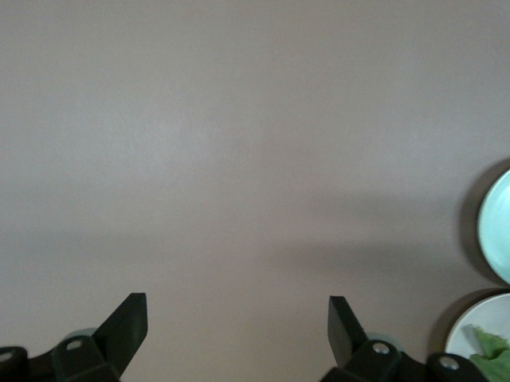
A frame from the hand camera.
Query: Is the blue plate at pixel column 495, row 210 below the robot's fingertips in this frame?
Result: No.
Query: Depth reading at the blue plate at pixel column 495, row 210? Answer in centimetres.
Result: 43.2 cm.
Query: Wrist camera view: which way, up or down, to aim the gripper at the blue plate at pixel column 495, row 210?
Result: Up, in the image.
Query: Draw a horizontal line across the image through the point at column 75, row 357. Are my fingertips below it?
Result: No.
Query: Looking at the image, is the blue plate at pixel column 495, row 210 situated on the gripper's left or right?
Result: Right, I think.
